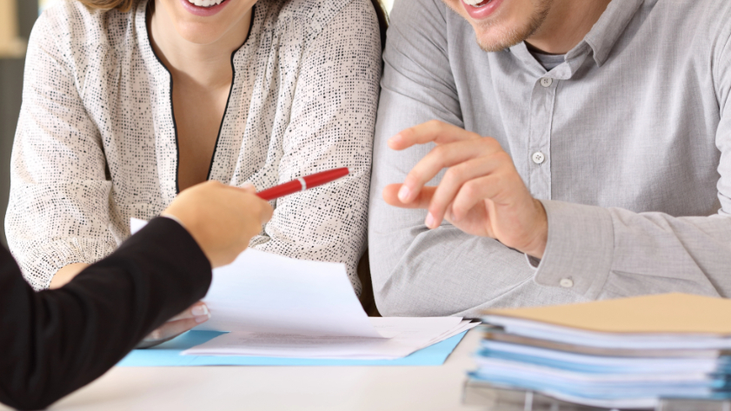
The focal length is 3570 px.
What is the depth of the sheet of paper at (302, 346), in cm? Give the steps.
Edges: (183, 353), (477, 322)
True size ≈ 22.8 cm
Size in the image = √((477 - 183)² + (353 - 322)²) = 296 px
Distance from the camera = focal length · true size / size in the image = 3570 · 22.8 / 296 = 275.0 cm
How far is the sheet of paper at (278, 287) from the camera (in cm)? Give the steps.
Edges: (198, 328), (381, 336)
True size ≈ 14.1 cm
Size in the image = √((381 - 198)² + (336 - 328)²) = 183 px
Distance from the camera = focal length · true size / size in the image = 3570 · 14.1 / 183 = 275.1 cm
